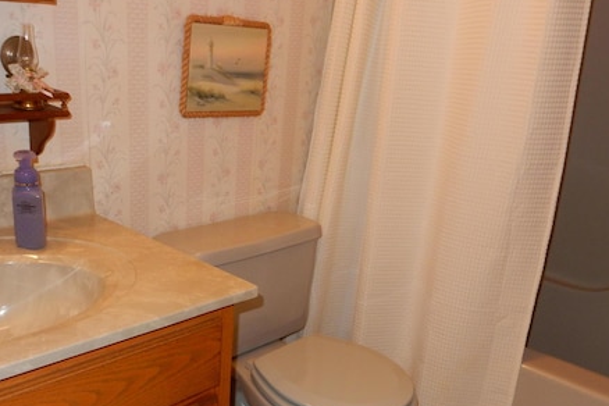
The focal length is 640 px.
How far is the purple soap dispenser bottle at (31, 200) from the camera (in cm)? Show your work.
Endpoints: (25, 150), (31, 250)
Physical size ~ 19.7 cm
Size in the image = sqrt((31 - 25)**2 + (250 - 150)**2) = 100 px
Distance from the camera = focal length * physical size / size in the image = 640 * 19.7 / 100 = 126.1 cm
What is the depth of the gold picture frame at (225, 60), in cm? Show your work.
Endpoints: (225, 16), (225, 117)
Physical size ~ 26.0 cm
Size in the image = 117 - 16 = 101 px
Distance from the camera = focal length * physical size / size in the image = 640 * 26.0 / 101 = 164.8 cm
